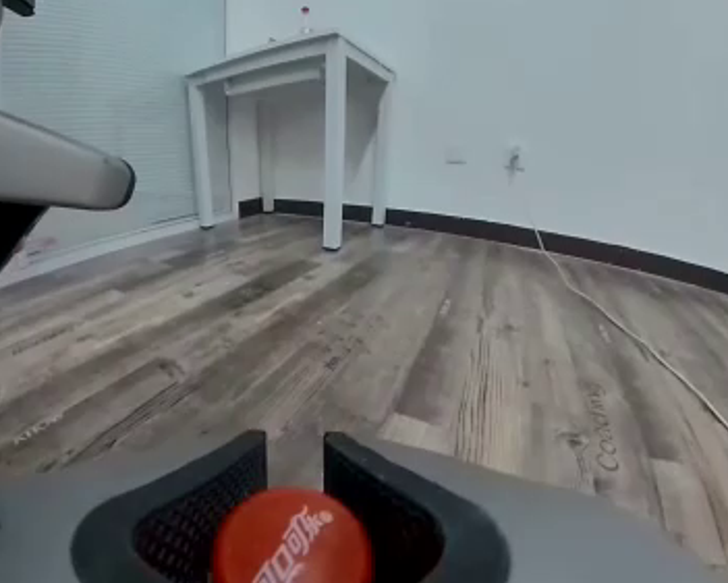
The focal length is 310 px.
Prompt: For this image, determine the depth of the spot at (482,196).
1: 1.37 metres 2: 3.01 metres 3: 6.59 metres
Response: 1: 1.37 metres

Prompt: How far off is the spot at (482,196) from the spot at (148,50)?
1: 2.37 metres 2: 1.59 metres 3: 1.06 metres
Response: 2: 1.59 metres

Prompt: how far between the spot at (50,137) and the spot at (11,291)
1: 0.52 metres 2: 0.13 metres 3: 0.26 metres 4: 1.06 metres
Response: 4: 1.06 metres

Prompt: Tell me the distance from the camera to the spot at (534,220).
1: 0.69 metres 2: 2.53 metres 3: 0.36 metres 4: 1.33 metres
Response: 4: 1.33 metres

